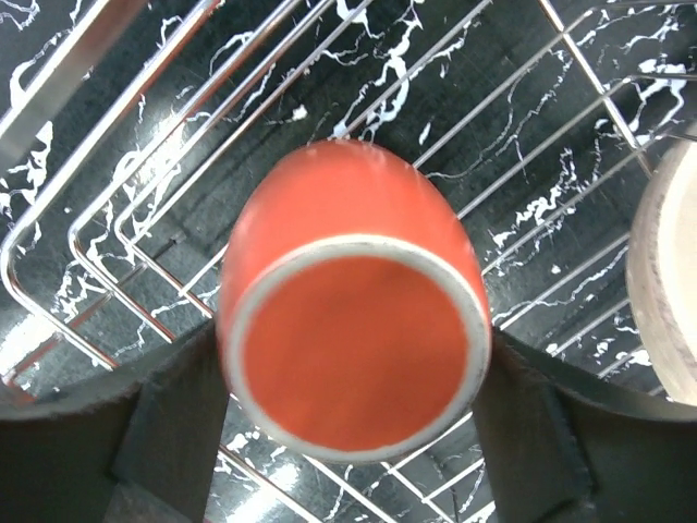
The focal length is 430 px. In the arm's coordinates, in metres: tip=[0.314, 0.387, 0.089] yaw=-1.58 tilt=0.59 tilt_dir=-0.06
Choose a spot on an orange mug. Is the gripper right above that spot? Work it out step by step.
Orange mug: pixel (354, 327)
Where the gripper would land: (347, 321)
Error right in the picture: about 0.000 m
Error up in the picture: about 0.021 m
Picture right, in the arm's axes = (cos(yaw), sin(yaw)) = (cos(-1.58), sin(-1.58)) = (-0.009, -1.000)
Picture up, in the arm's axes = (-sin(yaw), cos(yaw)) = (1.000, -0.009)
Move = error right * picture right + error up * picture up = 0.000 * (-0.009, -1.000) + 0.021 * (1.000, -0.009) = (0.021, 0.000) m
New position = tip + move = (0.314, 0.387) + (0.021, 0.000) = (0.335, 0.387) m
Length of the move = sqrt(0.021^2 + 0.000^2) = 0.021 m
Lined up (within 0.02 m)? 0.021 >= 0.02, so no
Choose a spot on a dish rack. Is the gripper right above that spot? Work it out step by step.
Dish rack: pixel (109, 217)
Where the gripper would land: (347, 321)
Error right in the picture: about -0.116 m
Error up in the picture: about 0.026 m
Picture right, in the arm's axes = (cos(yaw), sin(yaw)) = (cos(-1.58), sin(-1.58)) = (-0.009, -1.000)
Picture up, in the arm's axes = (-sin(yaw), cos(yaw)) = (1.000, -0.009)
Move = error right * picture right + error up * picture up = -0.116 * (-0.009, -1.000) + 0.026 * (1.000, -0.009) = (0.027, 0.116) m
New position = tip + move = (0.314, 0.387) + (0.027, 0.116) = (0.341, 0.503) m
Length of the move = sqrt(0.027^2 + 0.116^2) = 0.119 m
Lined up (within 0.02 m)? 0.119 >= 0.02, so no
